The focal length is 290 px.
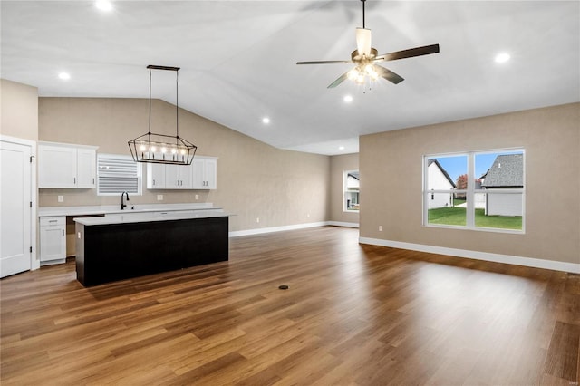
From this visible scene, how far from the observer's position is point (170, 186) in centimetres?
697

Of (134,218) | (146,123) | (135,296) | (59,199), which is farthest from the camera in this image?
(146,123)

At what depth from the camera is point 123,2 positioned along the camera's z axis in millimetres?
2848

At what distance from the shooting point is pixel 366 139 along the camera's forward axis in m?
7.51

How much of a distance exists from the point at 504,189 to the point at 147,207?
7.41 metres

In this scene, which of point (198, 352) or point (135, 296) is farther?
point (135, 296)

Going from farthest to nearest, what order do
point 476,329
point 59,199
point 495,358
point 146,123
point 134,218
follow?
point 146,123 → point 59,199 → point 134,218 → point 476,329 → point 495,358

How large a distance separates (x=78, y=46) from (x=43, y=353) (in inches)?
137

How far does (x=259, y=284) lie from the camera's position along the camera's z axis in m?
4.17

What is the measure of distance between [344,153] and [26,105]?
904 centimetres

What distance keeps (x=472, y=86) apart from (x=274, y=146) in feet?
19.9

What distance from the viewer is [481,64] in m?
4.04

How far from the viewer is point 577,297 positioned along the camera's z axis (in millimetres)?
3662

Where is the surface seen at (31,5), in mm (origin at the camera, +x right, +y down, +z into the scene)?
(-2451, -1773, 2795)

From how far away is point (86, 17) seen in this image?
10.0ft

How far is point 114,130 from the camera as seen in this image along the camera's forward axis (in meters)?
6.37

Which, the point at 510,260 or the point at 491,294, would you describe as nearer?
the point at 491,294

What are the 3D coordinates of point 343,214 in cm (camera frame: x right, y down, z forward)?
(206, 81, 1127)

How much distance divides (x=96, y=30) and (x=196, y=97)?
10.5ft

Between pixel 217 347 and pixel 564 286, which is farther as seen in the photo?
pixel 564 286

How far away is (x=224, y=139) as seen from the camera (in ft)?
27.3

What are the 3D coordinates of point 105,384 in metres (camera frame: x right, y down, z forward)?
(-1.25, 1.30, 2.00)

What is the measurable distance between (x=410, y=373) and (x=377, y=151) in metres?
5.80
